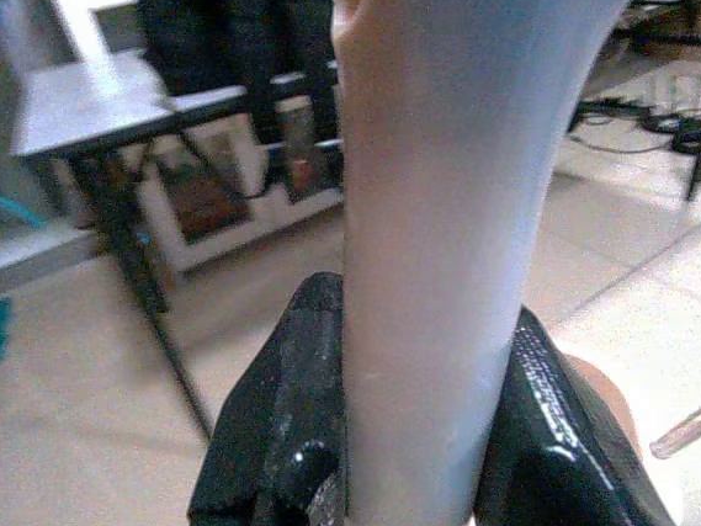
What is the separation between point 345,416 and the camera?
0.066 metres

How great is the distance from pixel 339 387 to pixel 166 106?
25.20 inches

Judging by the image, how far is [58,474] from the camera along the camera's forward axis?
90.4 cm

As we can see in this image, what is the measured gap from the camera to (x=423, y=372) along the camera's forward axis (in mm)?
62

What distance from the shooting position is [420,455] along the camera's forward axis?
0.215 ft

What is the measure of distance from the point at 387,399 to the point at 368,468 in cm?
1.0

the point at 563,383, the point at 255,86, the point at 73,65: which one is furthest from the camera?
the point at 73,65

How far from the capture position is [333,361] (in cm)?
6.6

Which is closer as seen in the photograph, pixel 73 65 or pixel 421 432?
pixel 421 432

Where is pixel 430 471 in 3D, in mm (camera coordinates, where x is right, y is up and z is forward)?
(10, -27, 66)

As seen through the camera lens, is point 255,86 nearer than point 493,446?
No

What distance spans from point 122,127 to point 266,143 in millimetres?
169

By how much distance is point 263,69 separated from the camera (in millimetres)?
573

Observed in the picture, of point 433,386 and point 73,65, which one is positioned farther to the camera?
point 73,65

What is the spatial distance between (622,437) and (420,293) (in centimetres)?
2.8

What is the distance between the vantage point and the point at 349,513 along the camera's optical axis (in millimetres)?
78

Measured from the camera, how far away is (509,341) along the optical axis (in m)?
0.061

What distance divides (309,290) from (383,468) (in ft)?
0.092

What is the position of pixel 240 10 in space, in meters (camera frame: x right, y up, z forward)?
(-0.121, 0.279, 0.549)

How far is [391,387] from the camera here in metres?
0.064

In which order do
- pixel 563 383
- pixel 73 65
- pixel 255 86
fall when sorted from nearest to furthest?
pixel 563 383
pixel 255 86
pixel 73 65

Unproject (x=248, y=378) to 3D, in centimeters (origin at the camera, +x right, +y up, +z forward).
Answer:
(-1.4, -1.6, 7.0)
